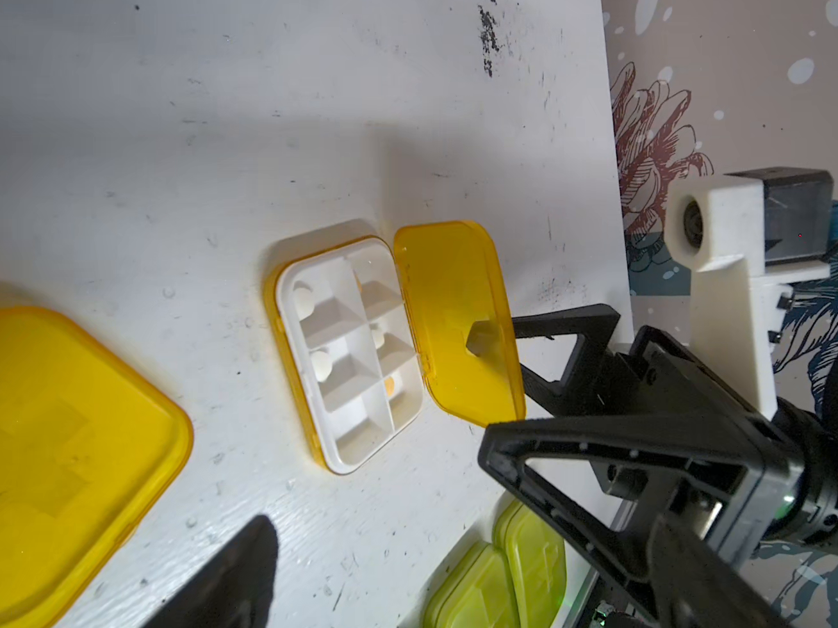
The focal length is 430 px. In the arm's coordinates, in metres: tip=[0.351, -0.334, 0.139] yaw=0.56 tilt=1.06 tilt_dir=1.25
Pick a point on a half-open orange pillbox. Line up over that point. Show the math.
Half-open orange pillbox: at (346, 344)
Where the gripper would land: (208, 451)
Error right in the image ≈ 0.062 m
Error up in the image ≈ 0.038 m
Image right, in the arm's axes = (cos(yaw), sin(yaw)) = (cos(0.56), sin(0.56)) = (0.847, 0.531)
Image up, in the arm's axes = (-sin(yaw), cos(yaw)) = (-0.531, 0.847)
Move = error right × image right + error up × image up = 0.062 × (0.847, 0.531) + 0.038 × (-0.531, 0.847) = (0.032, 0.065) m
New position = tip + move = (0.351, -0.334) + (0.032, 0.065) = (0.383, -0.269) m
Distance to move = √(0.032² + 0.065²) = 0.072 m
Lined up before moving (within 0.02 m)? 0.072 ≥ 0.02, so no
